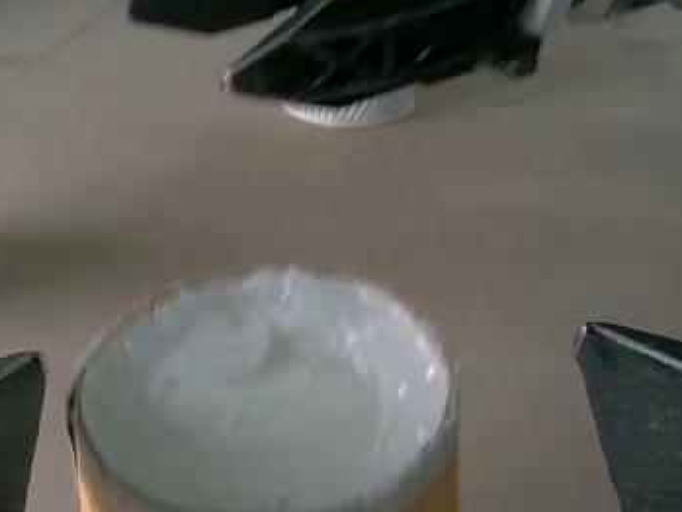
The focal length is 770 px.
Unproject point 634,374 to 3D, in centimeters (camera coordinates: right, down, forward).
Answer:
(3.3, 1.4, 9.1)

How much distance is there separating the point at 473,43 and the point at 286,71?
5.6 cm

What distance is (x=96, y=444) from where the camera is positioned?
0.093 metres

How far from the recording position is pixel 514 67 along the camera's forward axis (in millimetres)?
235

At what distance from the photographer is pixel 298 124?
391mm

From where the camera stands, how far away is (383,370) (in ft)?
0.343

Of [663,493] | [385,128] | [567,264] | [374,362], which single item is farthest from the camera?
[385,128]

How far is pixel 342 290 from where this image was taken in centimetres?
11.4

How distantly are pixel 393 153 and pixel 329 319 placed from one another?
25.9 cm

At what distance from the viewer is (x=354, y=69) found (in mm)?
198

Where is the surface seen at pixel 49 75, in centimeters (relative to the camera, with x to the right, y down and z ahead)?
(-17.3, -10.8, 45.5)

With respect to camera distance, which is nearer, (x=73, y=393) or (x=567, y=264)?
(x=73, y=393)

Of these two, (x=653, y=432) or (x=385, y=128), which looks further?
(x=385, y=128)

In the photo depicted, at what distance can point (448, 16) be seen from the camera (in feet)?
0.668

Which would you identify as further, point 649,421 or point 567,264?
point 567,264

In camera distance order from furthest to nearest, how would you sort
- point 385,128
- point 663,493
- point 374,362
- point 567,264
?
point 385,128
point 567,264
point 374,362
point 663,493

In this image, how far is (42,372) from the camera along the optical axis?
0.325ft

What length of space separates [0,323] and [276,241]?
0.343 ft

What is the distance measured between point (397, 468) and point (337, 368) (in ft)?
0.063

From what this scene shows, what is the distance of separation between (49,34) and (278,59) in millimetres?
393

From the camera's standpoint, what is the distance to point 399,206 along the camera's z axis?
32.1cm

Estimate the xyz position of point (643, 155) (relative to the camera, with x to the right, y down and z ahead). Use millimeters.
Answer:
(132, -43, 364)

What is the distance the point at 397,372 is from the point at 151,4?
0.188m
